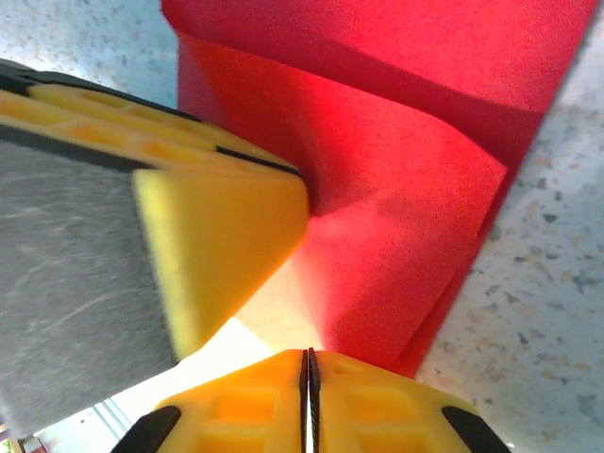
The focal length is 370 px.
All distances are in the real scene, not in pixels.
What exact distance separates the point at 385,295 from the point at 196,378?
0.12m

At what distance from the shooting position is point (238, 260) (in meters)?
0.07

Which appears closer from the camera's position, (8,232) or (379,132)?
(8,232)

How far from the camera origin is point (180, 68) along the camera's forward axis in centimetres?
10.8

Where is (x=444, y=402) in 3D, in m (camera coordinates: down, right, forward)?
(0.029, 0.024, 0.063)

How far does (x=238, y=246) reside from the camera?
6.7 centimetres

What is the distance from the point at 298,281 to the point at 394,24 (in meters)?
0.07

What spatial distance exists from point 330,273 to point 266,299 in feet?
0.10

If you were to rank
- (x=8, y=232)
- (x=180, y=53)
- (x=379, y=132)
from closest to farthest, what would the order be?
1. (x=8, y=232)
2. (x=379, y=132)
3. (x=180, y=53)

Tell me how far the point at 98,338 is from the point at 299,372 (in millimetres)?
38

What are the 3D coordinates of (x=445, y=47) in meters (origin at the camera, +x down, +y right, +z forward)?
(-0.031, 0.024, 0.061)

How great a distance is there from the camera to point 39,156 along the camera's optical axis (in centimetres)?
4.8

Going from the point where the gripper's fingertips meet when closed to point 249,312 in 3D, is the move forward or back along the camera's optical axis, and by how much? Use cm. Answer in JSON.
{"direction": "forward", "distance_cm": 3.0}

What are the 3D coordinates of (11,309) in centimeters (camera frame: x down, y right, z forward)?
(1.2, -4.4, 5.6)

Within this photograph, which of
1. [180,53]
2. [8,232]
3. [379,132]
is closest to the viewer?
[8,232]

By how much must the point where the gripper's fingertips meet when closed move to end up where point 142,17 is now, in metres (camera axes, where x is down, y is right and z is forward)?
(-0.101, -0.051, 0.020)

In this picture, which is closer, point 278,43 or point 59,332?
point 59,332

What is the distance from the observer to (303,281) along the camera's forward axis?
0.330 feet

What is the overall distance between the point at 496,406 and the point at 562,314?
0.03 meters

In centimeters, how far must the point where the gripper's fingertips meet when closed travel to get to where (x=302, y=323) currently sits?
1.6

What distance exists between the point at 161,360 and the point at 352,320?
0.05 meters

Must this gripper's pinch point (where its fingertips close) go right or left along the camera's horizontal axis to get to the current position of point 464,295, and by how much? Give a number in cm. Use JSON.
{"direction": "right", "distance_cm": 3.1}

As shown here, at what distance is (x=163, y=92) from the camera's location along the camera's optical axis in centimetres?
11.8

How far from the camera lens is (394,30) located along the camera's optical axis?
6.6 cm

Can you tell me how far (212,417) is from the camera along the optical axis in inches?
2.42

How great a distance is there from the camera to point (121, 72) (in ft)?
0.43

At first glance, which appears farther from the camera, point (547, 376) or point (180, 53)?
point (180, 53)
